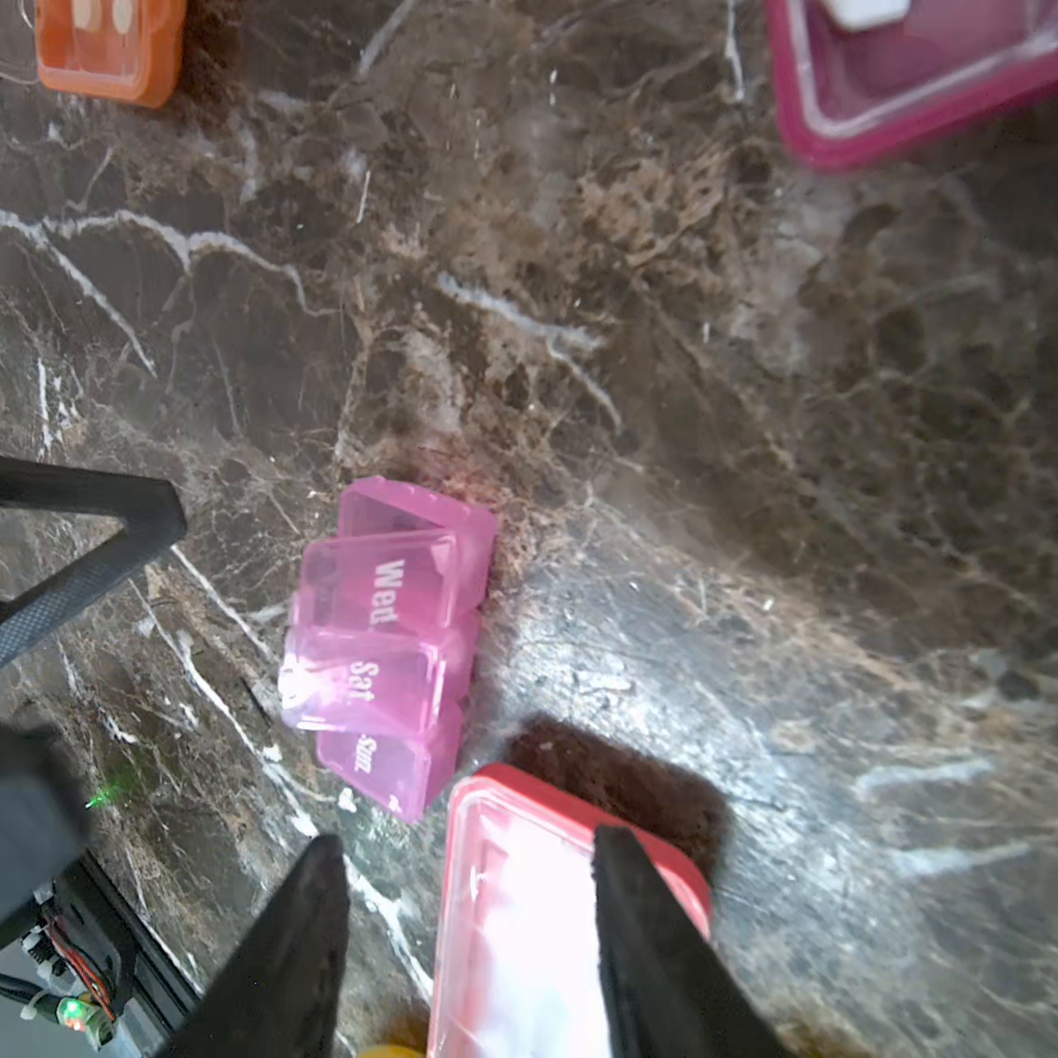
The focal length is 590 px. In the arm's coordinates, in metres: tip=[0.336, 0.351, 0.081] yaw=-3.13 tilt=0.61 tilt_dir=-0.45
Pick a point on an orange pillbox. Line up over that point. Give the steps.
Orange pillbox: at (106, 45)
Where the gripper would land: (613, 692)
Error right in the picture ≈ -0.174 m
Error up in the picture ≈ 0.171 m
Picture right, in the arm's axes = (cos(yaw), sin(yaw)) = (cos(-3.13), sin(-3.13)) = (-1.000, -0.012)
Picture up, in the arm's axes = (-sin(yaw), cos(yaw)) = (0.012, -1.000)
Move = error right × picture right + error up × picture up = -0.174 × (-1.000, -0.012) + 0.171 × (0.012, -1.000) = (0.176, -0.169) m
New position = tip + move = (0.336, 0.351) + (0.176, -0.169) = (0.512, 0.182) m
Length of the move = √(0.176² + (-0.169)²) = 0.244 m
Lined up before moving (within 0.02 m)? 0.244 ≥ 0.02, so no
